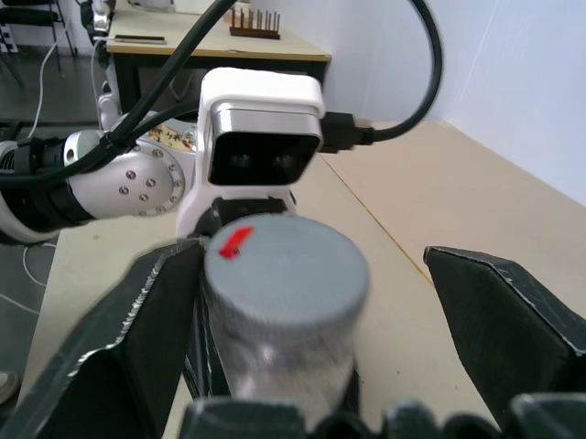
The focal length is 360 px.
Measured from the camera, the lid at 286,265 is 0.096 m away.
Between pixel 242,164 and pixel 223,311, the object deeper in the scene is pixel 242,164.
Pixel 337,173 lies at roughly 0.581 m from the camera.
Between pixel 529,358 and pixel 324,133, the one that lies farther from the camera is pixel 324,133.
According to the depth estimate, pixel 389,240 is 0.463 m from the camera.
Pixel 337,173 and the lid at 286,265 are 0.499 m apart.
